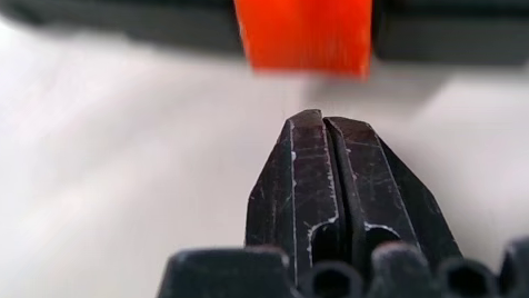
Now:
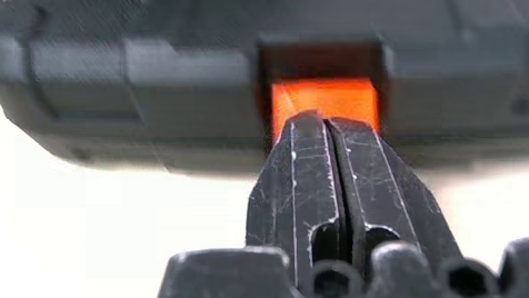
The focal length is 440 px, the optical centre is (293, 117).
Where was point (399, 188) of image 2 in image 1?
on the gripper
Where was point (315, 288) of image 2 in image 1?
on the gripper
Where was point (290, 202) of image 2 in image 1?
on the gripper
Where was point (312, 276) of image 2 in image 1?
on the gripper
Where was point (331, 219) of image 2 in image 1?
on the gripper
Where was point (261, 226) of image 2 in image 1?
on the gripper
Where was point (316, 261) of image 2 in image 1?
on the gripper
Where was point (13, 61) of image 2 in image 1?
out of view
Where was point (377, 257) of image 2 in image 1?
on the gripper
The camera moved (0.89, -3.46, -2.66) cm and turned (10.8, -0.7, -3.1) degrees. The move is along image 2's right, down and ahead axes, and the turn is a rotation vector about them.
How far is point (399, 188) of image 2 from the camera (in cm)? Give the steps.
Same point in image 1: it moves with the camera, so can't triangulate
Depth by eye ≈ 6.8 cm
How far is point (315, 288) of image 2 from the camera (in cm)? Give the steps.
Same point in image 1: it moves with the camera, so can't triangulate
Depth by eye ≈ 5.4 cm
